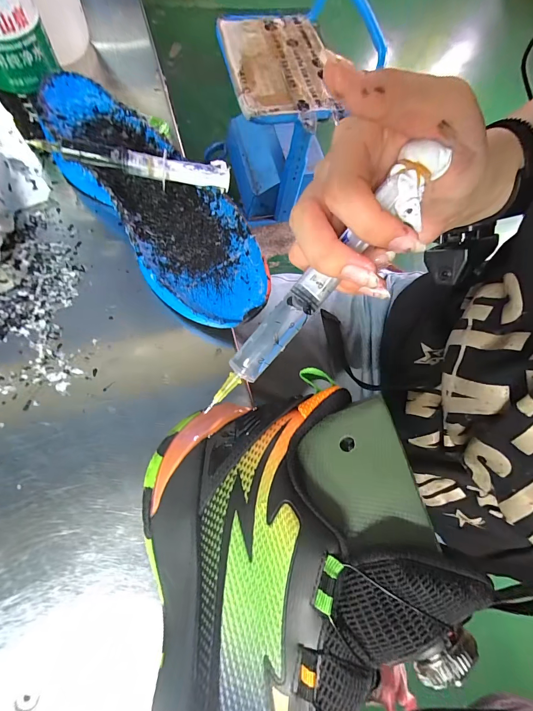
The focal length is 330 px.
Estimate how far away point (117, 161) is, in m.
0.264
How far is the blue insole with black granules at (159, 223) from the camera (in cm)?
28.8
